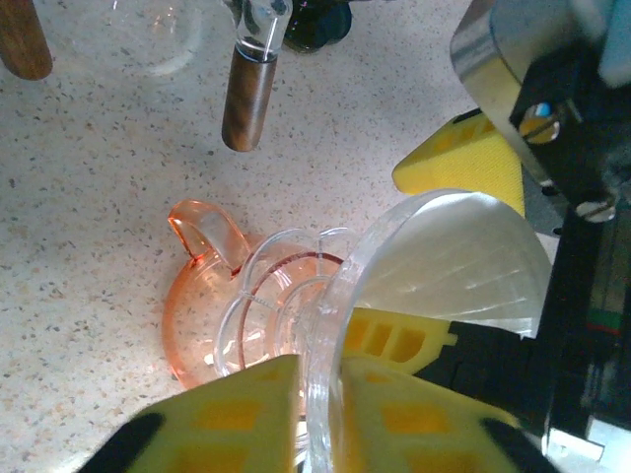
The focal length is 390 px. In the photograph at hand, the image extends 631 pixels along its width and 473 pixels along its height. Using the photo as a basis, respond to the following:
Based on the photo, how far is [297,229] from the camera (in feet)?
0.89

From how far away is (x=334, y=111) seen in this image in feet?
0.99

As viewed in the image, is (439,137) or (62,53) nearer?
(439,137)

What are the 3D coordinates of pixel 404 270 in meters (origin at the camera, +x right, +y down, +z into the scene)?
(0.033, 0.013, 0.142)

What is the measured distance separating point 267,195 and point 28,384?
0.17m

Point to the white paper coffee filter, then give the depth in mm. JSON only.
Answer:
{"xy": [454, 261], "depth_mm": 137}

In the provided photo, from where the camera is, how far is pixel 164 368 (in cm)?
21.9

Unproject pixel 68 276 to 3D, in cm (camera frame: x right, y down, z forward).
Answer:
(-12.8, 2.1, 19.7)

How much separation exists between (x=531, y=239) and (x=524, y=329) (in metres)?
0.04

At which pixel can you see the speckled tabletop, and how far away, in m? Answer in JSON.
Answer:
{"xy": [89, 197], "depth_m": 0.205}

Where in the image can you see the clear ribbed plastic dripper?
(320, 325)

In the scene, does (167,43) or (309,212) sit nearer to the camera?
(167,43)

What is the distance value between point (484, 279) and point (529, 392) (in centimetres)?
6.3

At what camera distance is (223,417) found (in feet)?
0.22

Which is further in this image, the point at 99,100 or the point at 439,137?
the point at 99,100

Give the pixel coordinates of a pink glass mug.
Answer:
(197, 305)

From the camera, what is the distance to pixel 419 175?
0.17m

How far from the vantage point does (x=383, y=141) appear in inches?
12.98

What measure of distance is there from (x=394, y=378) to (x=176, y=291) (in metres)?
0.18

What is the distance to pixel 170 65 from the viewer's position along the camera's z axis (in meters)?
0.23

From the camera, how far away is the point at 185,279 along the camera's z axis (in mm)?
229
